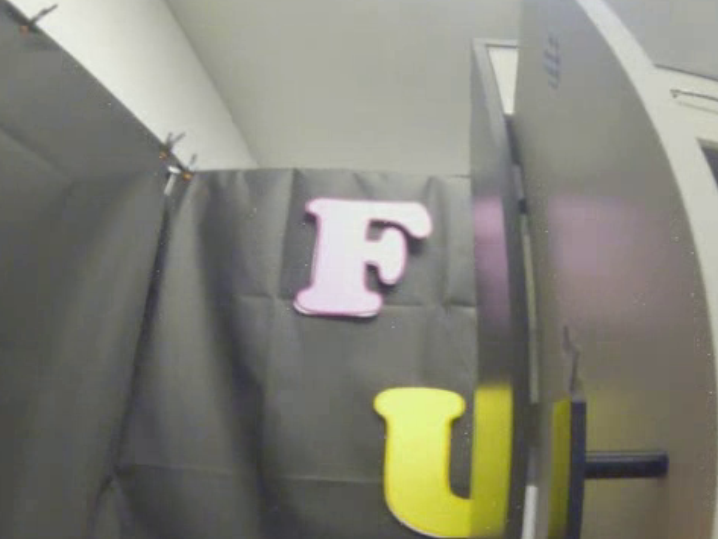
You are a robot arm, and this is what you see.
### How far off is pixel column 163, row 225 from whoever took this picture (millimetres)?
That's 1181 mm.

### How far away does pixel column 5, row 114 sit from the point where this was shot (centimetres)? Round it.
Maybe 70 cm.

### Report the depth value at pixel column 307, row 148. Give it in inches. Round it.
It's 116 in away.

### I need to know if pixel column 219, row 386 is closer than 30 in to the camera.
nope

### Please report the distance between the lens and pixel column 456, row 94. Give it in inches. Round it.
I'd estimate 95 in.

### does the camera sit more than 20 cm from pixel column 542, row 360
yep

